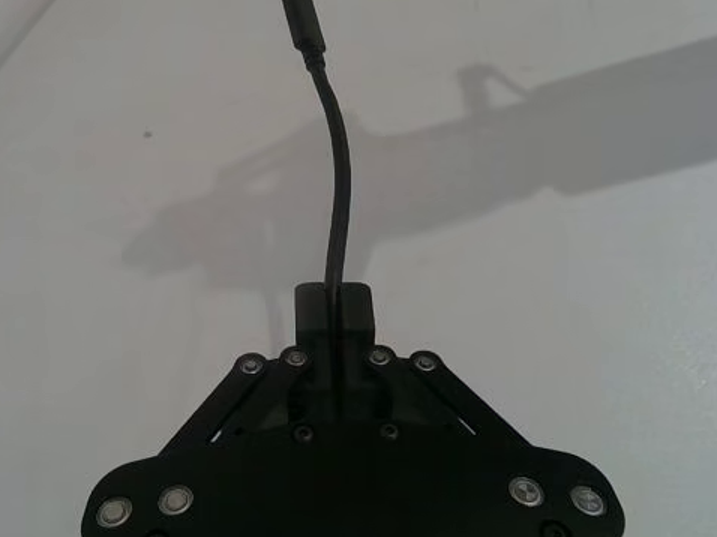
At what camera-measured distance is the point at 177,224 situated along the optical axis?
0.331 metres

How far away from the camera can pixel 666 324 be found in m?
0.233

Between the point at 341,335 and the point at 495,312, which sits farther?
the point at 495,312

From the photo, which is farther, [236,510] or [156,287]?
[156,287]

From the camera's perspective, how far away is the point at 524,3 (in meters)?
0.358

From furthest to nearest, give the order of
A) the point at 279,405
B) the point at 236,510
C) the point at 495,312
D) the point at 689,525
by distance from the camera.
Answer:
the point at 495,312 → the point at 689,525 → the point at 279,405 → the point at 236,510

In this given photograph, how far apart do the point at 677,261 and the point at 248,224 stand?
0.663ft

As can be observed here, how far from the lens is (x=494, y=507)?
111mm

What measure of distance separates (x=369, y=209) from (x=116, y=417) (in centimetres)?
16.1

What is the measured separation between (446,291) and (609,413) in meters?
0.079

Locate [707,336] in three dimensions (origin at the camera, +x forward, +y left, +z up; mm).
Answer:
(228, -129, -25)

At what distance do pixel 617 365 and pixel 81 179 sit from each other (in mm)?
330

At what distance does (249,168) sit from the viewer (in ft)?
1.122

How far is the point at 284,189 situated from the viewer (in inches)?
12.79

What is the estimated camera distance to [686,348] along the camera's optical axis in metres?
0.227

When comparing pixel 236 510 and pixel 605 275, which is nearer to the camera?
pixel 236 510

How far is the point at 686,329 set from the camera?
231 millimetres

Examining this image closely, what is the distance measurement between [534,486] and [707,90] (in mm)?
254

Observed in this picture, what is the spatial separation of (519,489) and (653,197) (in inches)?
7.55

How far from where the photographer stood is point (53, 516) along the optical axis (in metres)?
0.258

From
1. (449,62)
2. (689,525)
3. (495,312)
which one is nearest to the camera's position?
(689,525)

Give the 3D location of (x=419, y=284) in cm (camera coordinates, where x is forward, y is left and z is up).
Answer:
(26.8, -2.7, -0.7)

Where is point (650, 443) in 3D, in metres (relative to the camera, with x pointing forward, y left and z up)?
(0.212, -0.100, -0.060)
